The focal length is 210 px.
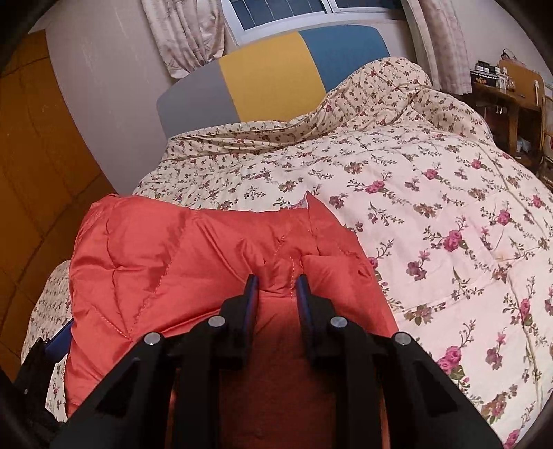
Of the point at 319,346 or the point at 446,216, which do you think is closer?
the point at 319,346

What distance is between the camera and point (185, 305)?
112mm

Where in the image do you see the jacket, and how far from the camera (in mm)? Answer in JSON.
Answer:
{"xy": [166, 262], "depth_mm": 134}

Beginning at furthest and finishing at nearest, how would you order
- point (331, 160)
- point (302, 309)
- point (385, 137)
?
point (385, 137) → point (331, 160) → point (302, 309)

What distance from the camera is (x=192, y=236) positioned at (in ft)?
0.482

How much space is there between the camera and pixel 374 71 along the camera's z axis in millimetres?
625

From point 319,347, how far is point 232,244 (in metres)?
0.093

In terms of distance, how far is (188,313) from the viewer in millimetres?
109

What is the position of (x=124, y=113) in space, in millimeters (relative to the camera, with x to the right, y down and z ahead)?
(-1038, -808, 1004)

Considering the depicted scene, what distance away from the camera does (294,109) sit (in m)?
0.752

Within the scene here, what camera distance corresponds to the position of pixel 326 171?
11.56 inches

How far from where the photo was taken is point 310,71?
0.675 metres

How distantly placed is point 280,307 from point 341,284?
0.036 meters

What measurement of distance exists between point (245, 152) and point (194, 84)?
42.2cm

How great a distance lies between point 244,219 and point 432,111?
31.22 inches

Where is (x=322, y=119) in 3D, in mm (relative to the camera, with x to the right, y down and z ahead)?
(173, -426, 710)

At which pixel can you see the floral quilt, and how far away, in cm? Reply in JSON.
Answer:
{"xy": [431, 214], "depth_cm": 18.0}

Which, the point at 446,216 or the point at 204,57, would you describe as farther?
the point at 204,57

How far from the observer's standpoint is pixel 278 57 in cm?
65.7
